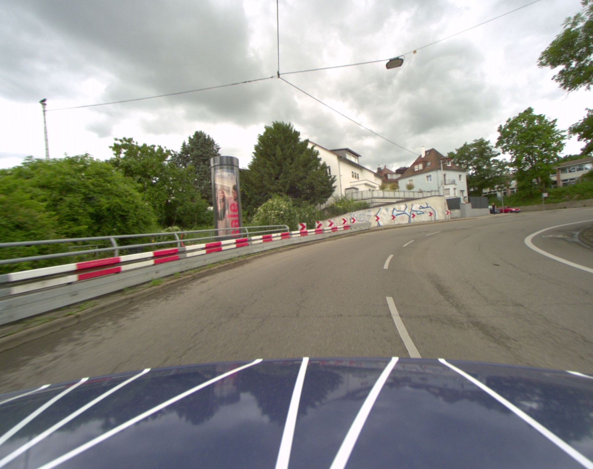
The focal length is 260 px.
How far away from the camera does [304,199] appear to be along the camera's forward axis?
25.4 meters

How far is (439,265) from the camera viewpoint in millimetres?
9332

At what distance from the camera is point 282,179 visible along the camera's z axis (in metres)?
26.2

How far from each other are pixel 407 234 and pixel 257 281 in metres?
17.3

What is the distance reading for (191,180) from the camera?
1492 inches

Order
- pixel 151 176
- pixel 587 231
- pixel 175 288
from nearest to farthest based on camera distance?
pixel 175 288 → pixel 587 231 → pixel 151 176

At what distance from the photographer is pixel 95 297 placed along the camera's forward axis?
523 cm

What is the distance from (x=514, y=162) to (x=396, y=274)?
190 ft

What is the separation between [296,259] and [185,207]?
32095mm

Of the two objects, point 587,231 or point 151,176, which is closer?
point 587,231

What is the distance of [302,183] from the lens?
2493cm

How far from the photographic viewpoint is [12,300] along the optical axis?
13.1 ft

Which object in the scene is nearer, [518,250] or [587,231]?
[518,250]

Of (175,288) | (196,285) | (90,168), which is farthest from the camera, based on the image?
(90,168)

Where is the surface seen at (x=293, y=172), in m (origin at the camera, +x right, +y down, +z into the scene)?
(-0.21, -5.95, 25.32)

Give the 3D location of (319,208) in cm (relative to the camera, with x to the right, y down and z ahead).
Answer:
(232, -262, 2652)

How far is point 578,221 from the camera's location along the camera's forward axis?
20.7m

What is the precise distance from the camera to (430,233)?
67.1 ft

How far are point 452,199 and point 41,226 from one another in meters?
46.3

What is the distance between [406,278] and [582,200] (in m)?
54.4

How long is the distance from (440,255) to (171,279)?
10.4 meters

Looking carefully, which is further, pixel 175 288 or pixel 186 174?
pixel 186 174

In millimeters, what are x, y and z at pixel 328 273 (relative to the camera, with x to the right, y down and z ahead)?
(1074, 1259, 8669)
